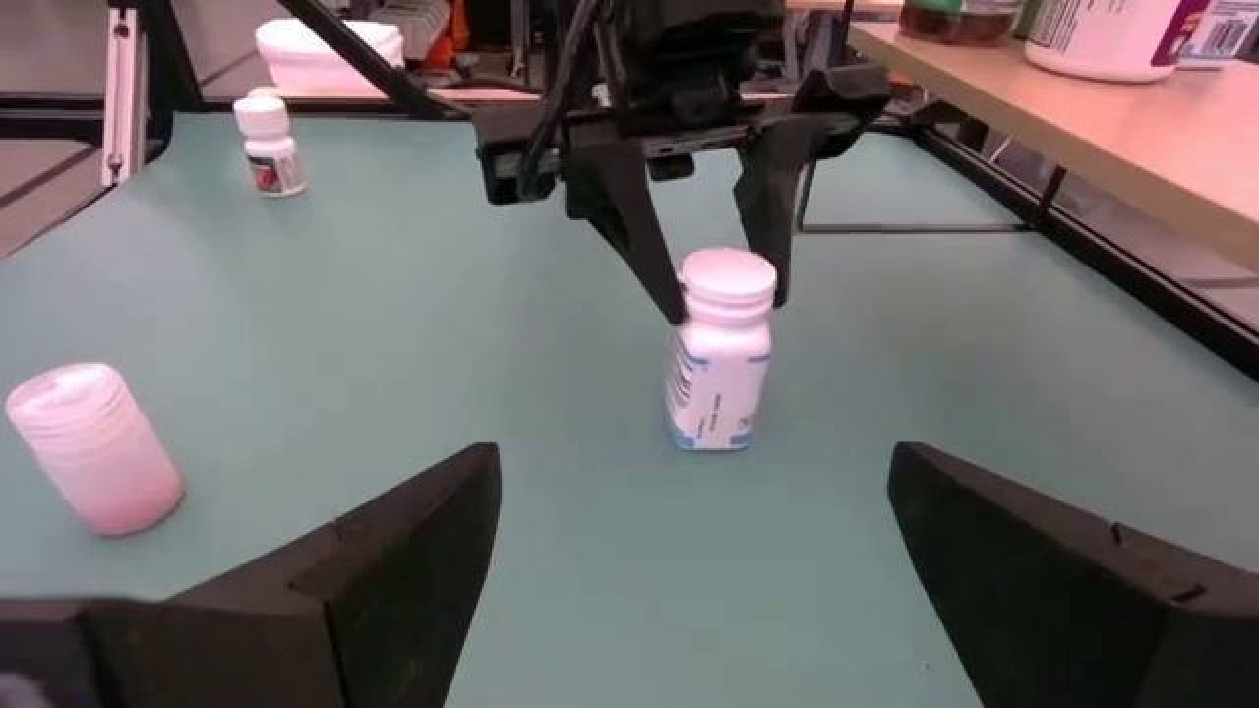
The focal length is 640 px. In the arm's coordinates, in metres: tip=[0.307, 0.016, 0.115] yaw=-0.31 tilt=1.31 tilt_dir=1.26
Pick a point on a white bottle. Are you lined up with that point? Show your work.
White bottle: at (719, 364)
Going straight down, the gripper lands: below the picture
Offset right in the picture ≈ 0.026 m
Offset up in the picture ≈ 0.130 m
Picture right, in the arm's axes = (cos(yaw), sin(yaw)) = (cos(-0.31), sin(-0.31)) = (0.952, -0.305)
Picture up, in the arm's axes = (-sin(yaw), cos(yaw)) = (0.305, 0.952)
Move = offset right * picture right + offset up * picture up = 0.026 * (0.952, -0.305) + 0.130 * (0.305, 0.952) = (0.064, 0.116) m
New position = tip + move = (0.307, 0.016) + (0.064, 0.116) = (0.371, 0.132) m
Distance to move = sqrt(0.064^2 + 0.116^2) = 0.132 m
Lined up (within 0.02 m)? 0.132 >= 0.02, so no
